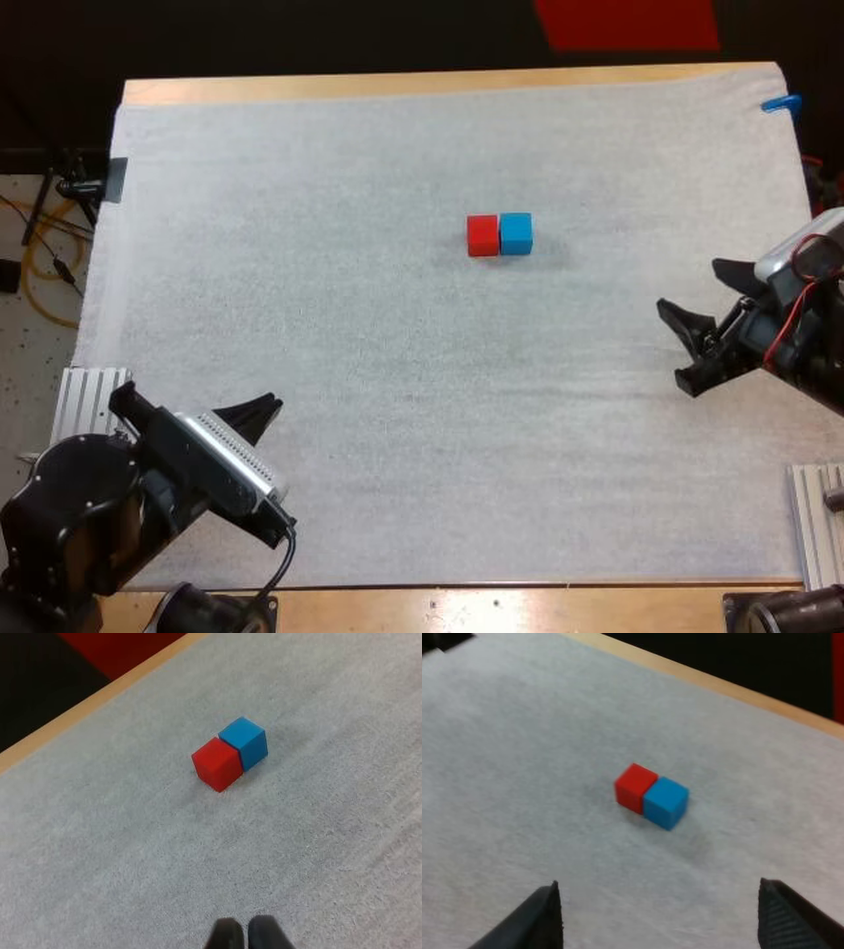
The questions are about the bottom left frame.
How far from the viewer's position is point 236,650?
0.74m

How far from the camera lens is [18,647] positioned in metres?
0.94

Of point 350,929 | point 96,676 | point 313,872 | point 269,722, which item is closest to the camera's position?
point 350,929

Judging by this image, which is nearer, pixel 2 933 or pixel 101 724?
pixel 2 933

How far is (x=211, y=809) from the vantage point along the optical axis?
1.830ft

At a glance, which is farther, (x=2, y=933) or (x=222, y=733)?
(x=222, y=733)

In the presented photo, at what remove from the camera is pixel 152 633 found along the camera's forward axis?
3.656ft

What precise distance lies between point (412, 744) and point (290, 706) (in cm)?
15.6

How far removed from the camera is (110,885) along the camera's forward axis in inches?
20.44

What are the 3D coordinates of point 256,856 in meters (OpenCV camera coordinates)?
(0.045, 0.066, 0.507)

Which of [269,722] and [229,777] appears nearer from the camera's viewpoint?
[229,777]

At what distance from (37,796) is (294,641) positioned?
0.41 meters

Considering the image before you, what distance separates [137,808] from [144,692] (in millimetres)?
213

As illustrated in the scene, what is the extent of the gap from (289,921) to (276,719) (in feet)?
0.89

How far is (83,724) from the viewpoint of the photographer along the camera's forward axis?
702 millimetres

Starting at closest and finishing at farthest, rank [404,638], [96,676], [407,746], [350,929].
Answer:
[350,929], [407,746], [404,638], [96,676]

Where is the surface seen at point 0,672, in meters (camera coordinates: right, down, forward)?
(-0.382, -0.215, 0.940)

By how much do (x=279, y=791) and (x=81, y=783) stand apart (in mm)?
246

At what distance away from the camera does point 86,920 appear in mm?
498

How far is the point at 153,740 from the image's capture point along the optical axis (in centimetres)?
65.1

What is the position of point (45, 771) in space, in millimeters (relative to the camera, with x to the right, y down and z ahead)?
(-210, -25, 653)

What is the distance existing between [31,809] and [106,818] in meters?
0.10

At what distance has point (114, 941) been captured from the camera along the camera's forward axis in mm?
477
